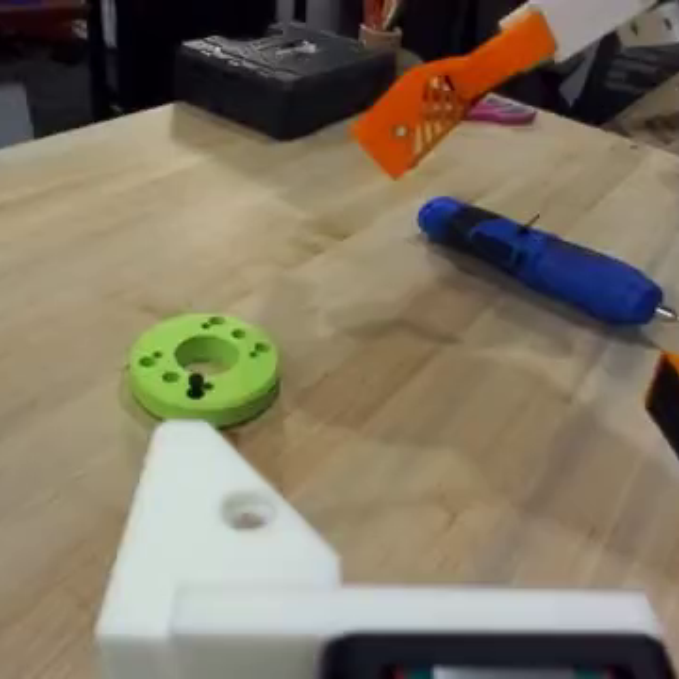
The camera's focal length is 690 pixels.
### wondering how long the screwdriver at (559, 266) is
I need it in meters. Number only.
0.224

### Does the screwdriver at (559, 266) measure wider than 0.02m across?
yes

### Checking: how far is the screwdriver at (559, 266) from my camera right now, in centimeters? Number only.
52.7

